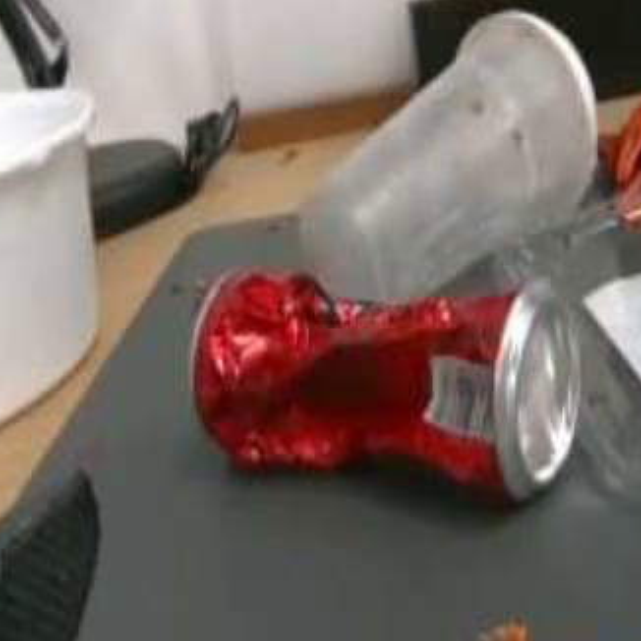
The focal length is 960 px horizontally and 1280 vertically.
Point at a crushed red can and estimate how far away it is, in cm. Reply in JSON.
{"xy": [457, 388], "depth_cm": 31.6}
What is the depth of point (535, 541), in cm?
30.0
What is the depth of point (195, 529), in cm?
34.1
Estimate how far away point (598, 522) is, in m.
0.304
